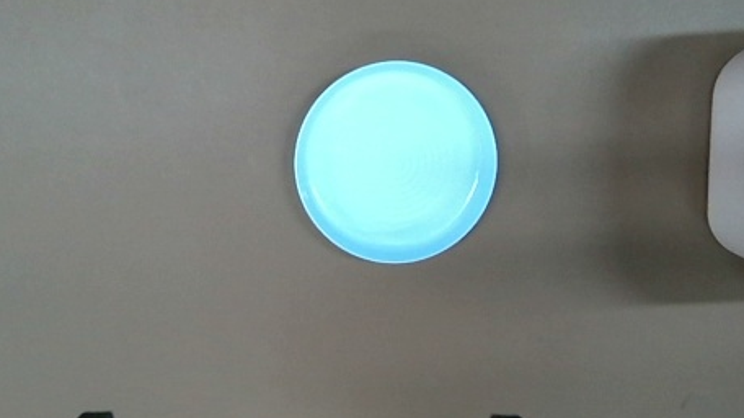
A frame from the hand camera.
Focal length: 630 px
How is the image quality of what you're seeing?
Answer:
The image is a bit grainy and soft, but the main shapes are easy to make out.
In the real world, how wide is the blue plate @ (395, 162), in millimeters?
Answer:
roughly 186 mm
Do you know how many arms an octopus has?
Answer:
An octopus has eight arms.
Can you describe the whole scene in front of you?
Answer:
A round, light blue plate with nothing on it lies on a plain grey-brown surface. At the right edge, part of a whitish object with rounded corners is visible, with a dark shadow beside it. Small dark tips poke in at the bottom edge.
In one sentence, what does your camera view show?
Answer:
It shows an empty light blue plate on a plain grey-brown surface, with part of a whitish, round-cornered object at the right edge.
